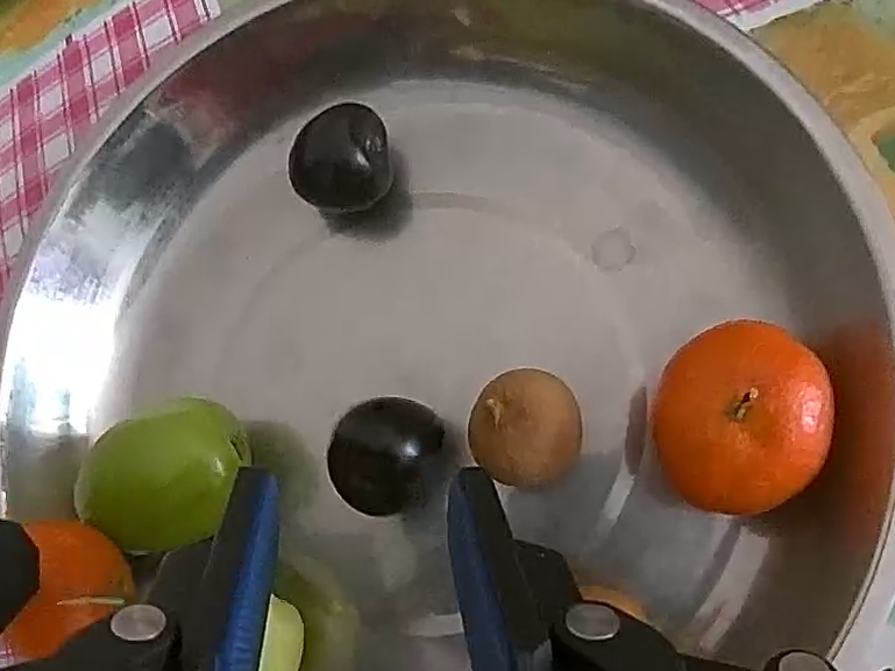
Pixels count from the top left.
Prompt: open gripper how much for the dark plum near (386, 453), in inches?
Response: Approximately 1.1 inches.

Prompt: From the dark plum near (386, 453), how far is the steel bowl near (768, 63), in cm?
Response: Roughly 12.3 centimetres in a straight line.

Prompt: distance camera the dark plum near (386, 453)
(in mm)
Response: Estimated at 153 millimetres.

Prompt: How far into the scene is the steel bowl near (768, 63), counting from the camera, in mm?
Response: It's about 133 millimetres away.

